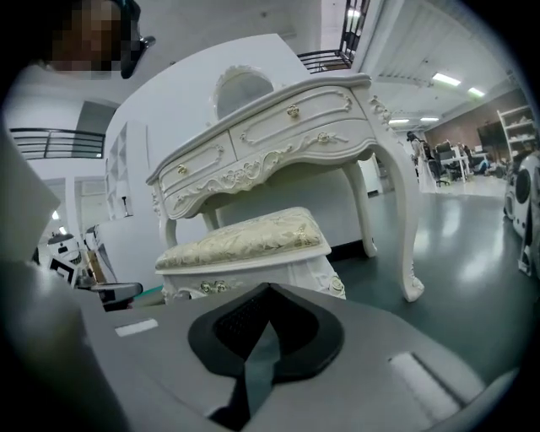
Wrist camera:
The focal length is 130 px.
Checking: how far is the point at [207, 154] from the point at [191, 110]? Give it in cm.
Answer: 92.8 cm.
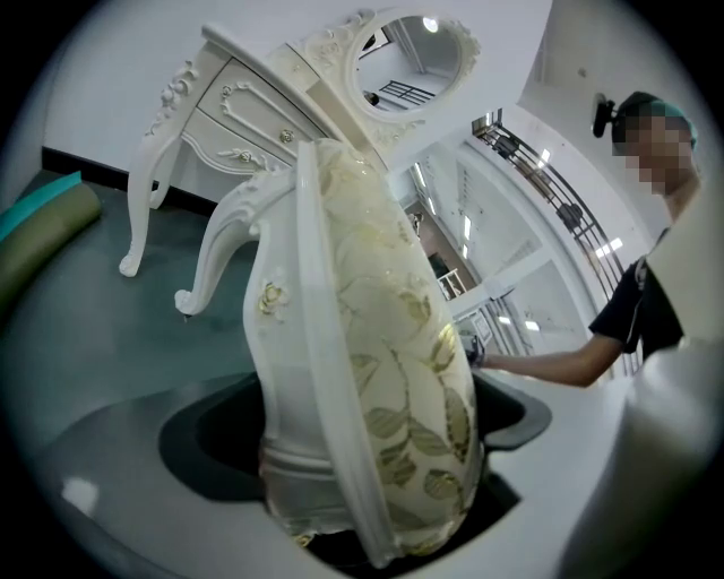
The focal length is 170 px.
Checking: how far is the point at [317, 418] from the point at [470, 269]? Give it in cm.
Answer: 547.9 cm.
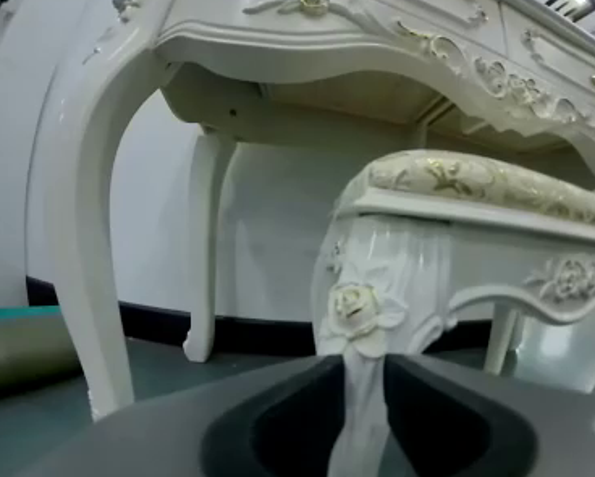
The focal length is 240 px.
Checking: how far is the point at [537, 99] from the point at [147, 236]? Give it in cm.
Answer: 87.4 cm.
